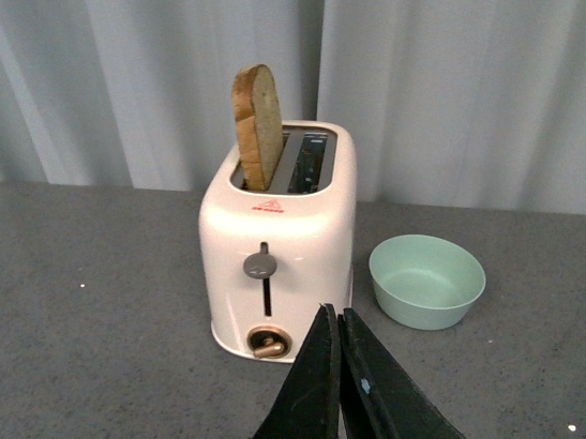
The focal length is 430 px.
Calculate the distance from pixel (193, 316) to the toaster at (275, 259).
18.7cm

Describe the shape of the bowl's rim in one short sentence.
The bowl's rim is round.

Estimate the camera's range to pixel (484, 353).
40.6cm

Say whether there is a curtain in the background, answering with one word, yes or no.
Yes

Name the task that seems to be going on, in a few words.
Making toast

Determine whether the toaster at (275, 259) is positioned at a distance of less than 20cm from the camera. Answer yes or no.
no

